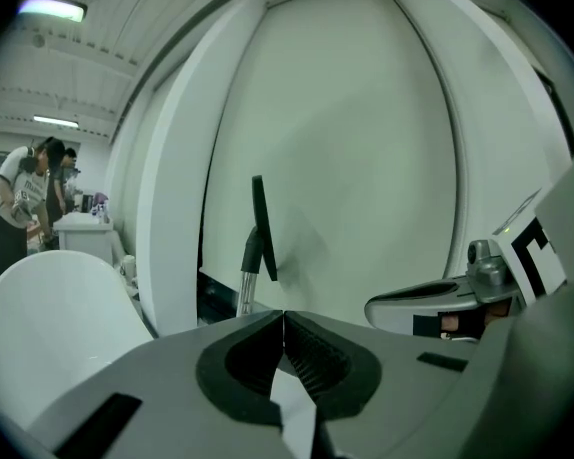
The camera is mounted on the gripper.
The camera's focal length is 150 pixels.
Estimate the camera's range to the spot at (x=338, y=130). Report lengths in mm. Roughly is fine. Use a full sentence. Looking through the camera, the spot at (x=338, y=130) is about 348 millimeters away.
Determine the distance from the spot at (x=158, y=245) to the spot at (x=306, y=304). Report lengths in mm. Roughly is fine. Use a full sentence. In the real scene, the spot at (x=158, y=245) and the spot at (x=306, y=304) are separated by 528 millimeters, point to point.
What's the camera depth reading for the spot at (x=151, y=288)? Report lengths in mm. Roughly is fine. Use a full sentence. From the viewpoint of this photo, the spot at (x=151, y=288) is 409 millimeters away.
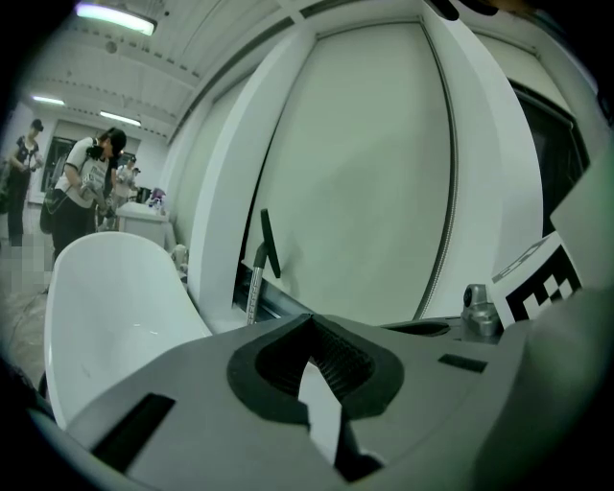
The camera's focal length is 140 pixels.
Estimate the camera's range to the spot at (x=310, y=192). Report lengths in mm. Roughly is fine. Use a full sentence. Looking through the camera, the spot at (x=310, y=192) is about 526 millimeters away.
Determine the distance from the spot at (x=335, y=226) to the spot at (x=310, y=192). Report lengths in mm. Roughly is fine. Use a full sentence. In the real scene, the spot at (x=335, y=226) and the spot at (x=310, y=192) are separated by 171 millimeters, point to point.
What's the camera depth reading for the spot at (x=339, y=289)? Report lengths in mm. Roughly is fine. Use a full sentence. From the viewpoint of this photo, the spot at (x=339, y=289) is 444 millimeters away.
